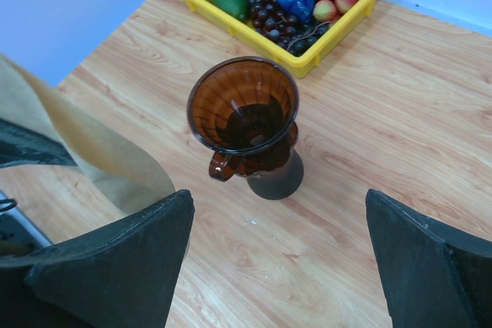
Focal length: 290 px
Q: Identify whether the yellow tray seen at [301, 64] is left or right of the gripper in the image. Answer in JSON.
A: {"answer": "right"}
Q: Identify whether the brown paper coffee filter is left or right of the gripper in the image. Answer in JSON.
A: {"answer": "left"}
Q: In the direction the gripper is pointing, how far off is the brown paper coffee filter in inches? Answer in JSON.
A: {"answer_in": 0.4}
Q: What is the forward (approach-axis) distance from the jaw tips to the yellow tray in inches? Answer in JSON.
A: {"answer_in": 13.3}
